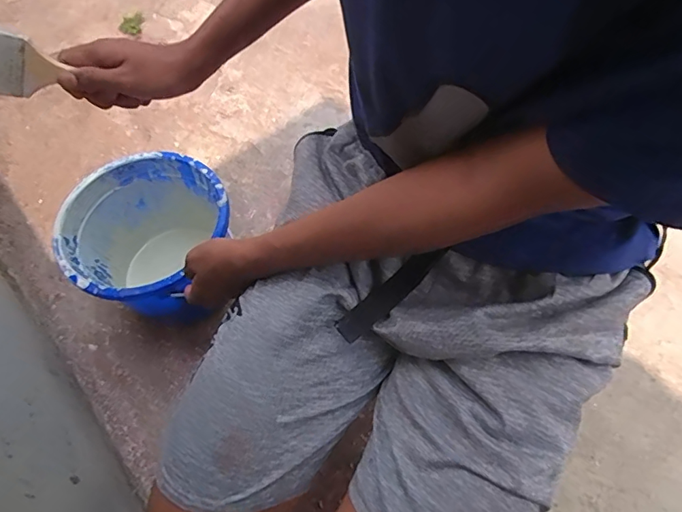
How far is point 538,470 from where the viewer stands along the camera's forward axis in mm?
400

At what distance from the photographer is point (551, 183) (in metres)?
0.293

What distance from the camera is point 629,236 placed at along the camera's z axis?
16.82 inches

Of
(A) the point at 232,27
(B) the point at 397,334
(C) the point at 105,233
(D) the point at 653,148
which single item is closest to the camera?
(D) the point at 653,148

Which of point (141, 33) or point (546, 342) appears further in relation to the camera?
point (141, 33)

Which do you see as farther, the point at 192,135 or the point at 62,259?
the point at 192,135

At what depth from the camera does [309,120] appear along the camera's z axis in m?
1.020

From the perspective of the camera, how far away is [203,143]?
983 mm

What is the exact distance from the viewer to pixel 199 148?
97.8 cm

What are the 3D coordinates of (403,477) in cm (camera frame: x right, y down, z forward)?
(5.5, 19.2, 42.2)

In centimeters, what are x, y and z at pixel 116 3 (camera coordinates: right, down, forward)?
(-54.9, -61.8, 119.4)

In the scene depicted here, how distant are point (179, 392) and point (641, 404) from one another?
705mm

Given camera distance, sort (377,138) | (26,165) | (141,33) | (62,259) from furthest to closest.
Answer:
(141,33), (26,165), (62,259), (377,138)

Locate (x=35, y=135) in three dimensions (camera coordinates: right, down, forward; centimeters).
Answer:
(-63.3, -25.0, 100.9)

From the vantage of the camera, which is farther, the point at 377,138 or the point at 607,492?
the point at 607,492

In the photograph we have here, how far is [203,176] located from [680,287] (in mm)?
803

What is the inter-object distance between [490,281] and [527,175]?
0.577 feet

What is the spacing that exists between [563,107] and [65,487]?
566 millimetres

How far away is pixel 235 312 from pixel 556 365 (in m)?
0.305

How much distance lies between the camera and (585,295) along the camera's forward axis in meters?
0.416

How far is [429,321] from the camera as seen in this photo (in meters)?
0.420

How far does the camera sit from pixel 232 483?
442 mm

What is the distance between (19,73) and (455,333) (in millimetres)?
461
